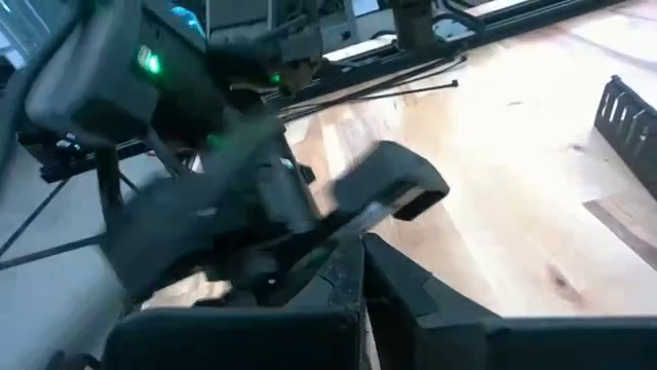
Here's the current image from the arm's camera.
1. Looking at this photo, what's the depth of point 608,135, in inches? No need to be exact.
Close to 11 in.
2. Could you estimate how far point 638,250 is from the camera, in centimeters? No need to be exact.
That's 21 cm.
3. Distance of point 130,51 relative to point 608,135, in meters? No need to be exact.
Straight line: 0.35 m.
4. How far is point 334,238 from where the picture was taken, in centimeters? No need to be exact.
Looks like 17 cm.
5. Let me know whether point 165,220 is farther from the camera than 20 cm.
No
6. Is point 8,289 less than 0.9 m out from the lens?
No
